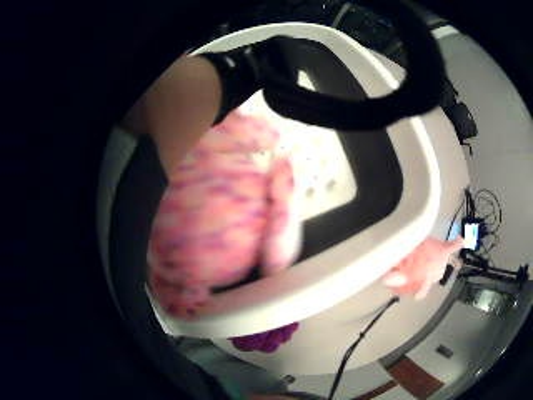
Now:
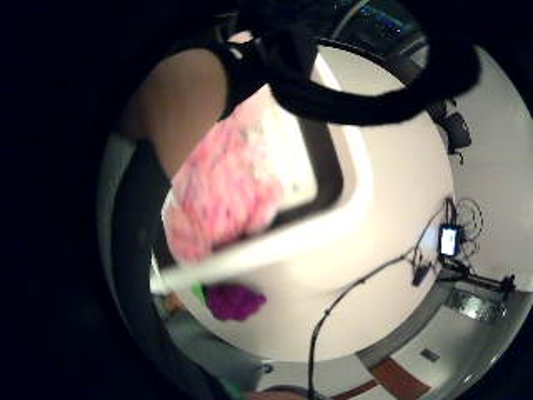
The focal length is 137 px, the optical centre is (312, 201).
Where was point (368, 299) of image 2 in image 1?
[403, 311]
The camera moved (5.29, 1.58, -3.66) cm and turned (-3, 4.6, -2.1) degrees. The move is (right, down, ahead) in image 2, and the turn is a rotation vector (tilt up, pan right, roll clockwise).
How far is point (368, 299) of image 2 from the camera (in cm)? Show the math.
In image 1: (403, 311)
Lens distortion: too large to triangulate
Depth by eye: about 29.4 cm
